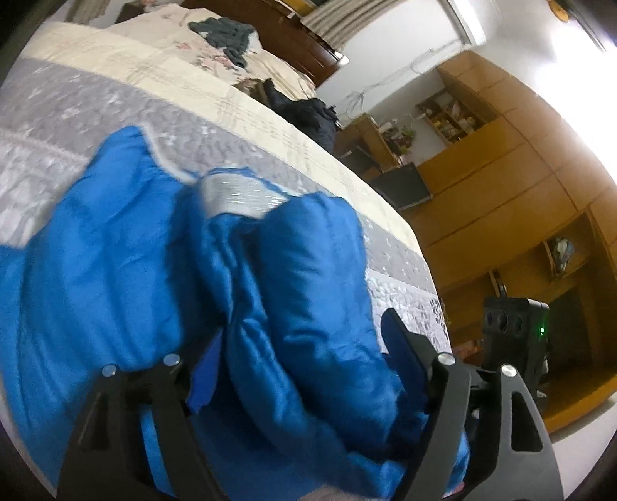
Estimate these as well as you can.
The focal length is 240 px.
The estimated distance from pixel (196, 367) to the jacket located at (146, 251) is 107 mm.
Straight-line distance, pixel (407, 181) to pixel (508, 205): 888 mm.
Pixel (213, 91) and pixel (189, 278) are 342 mm apart.
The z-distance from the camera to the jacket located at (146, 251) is 136 mm.
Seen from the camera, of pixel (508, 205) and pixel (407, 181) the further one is pixel (407, 181).
